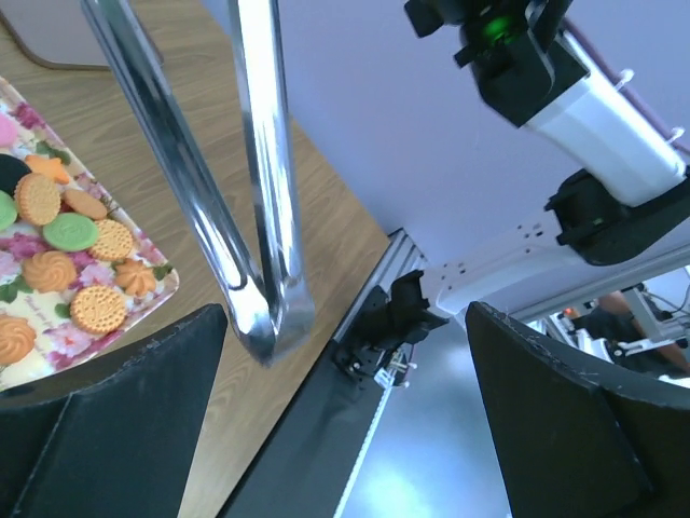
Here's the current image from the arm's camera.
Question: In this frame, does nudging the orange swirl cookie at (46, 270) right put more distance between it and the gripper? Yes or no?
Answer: no

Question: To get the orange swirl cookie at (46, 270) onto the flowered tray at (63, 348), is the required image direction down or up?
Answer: down

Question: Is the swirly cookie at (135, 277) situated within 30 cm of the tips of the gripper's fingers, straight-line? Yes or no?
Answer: no

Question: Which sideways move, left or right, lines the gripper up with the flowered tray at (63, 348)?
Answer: left

